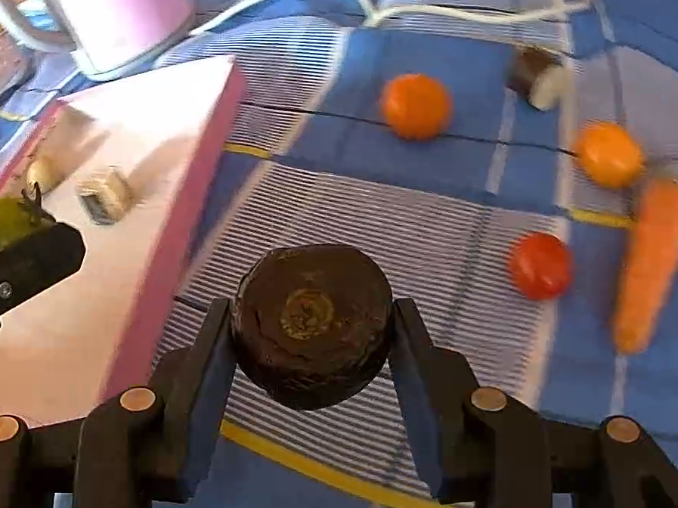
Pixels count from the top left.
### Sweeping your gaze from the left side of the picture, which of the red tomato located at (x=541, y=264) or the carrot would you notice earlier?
the red tomato

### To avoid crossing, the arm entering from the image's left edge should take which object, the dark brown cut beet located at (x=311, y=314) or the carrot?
the dark brown cut beet

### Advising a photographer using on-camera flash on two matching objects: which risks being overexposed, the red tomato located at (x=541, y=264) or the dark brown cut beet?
the dark brown cut beet

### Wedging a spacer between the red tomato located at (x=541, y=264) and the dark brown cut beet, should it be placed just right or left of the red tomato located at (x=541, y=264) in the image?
left

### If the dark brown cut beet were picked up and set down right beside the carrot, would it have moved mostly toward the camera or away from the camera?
away from the camera

